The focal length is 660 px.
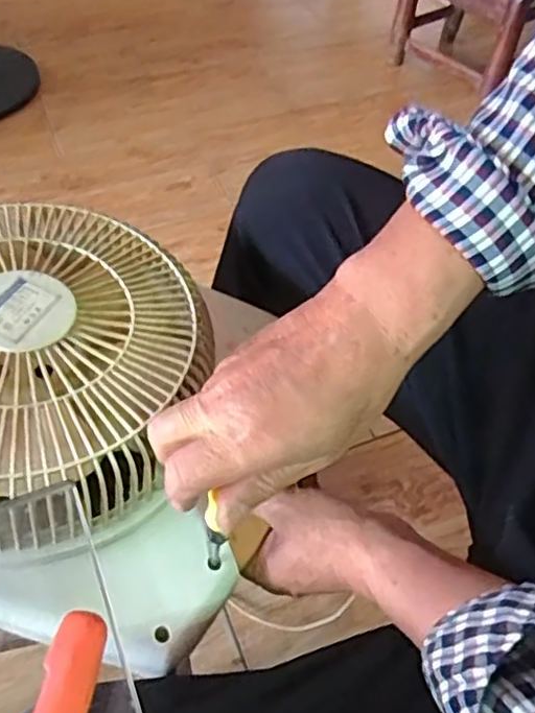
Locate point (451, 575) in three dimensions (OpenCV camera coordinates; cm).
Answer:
(10.0, 11.7, 38.3)

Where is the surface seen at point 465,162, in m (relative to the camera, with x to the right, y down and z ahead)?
(0.096, -0.098, 0.323)

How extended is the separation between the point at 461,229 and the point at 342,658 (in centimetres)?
23.7

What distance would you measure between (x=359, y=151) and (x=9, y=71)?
82.7cm

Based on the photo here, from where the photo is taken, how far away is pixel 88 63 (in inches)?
60.72

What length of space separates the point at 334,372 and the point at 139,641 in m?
0.208

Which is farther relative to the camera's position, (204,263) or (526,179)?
(204,263)

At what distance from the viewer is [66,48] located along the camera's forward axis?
158.3cm

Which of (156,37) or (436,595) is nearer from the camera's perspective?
(436,595)

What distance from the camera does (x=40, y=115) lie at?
1384 mm

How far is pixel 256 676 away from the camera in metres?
0.361

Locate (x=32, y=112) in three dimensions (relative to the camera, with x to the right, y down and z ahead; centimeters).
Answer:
(-52.4, -55.1, 139.3)

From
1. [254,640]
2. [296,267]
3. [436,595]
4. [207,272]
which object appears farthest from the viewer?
[207,272]

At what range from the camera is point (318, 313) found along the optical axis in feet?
1.121

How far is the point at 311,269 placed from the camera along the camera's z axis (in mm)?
523

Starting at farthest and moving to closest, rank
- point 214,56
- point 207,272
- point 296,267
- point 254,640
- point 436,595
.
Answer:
point 214,56 → point 207,272 → point 254,640 → point 296,267 → point 436,595

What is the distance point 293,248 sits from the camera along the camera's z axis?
0.519m

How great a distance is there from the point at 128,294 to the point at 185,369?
0.072 m

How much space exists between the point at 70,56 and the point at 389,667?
1.598m

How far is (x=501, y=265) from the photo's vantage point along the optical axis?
0.328 meters

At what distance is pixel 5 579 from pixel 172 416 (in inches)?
6.08

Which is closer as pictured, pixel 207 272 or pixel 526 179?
pixel 526 179

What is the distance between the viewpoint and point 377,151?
141.3 centimetres
